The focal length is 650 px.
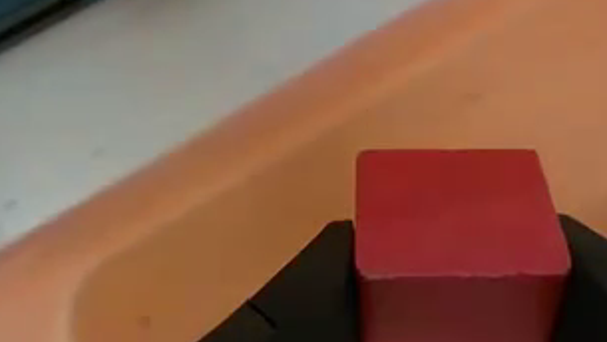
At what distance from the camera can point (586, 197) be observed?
0.471 ft

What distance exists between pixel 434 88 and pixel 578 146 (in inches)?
1.42

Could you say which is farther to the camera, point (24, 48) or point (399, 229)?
point (24, 48)

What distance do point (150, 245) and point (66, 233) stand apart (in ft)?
0.06

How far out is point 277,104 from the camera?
145mm

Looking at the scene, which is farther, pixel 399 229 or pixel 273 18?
pixel 273 18

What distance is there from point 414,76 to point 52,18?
0.08 meters

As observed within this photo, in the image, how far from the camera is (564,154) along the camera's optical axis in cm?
14.3

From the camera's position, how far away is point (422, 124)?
0.14 meters

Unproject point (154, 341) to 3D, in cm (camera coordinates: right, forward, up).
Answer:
(-3.3, 15.3, -3.8)

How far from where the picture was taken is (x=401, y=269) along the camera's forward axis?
0.09 metres

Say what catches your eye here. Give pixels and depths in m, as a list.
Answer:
- red block [458,213]: 0.090 m

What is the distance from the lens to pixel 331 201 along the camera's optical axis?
5.80 inches

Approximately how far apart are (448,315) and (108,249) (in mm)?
89

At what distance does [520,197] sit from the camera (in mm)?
92

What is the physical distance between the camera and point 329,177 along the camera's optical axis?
0.482ft

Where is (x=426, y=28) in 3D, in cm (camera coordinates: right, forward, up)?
(2.8, 14.1, 3.2)
